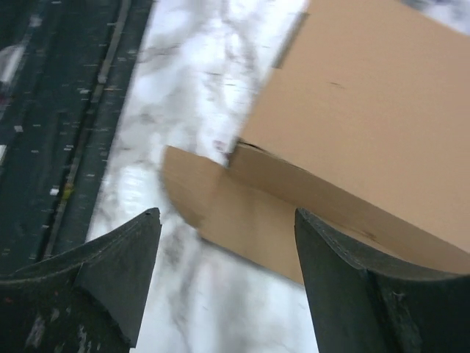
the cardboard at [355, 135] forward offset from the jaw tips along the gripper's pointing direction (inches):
2.5
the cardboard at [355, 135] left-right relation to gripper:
right
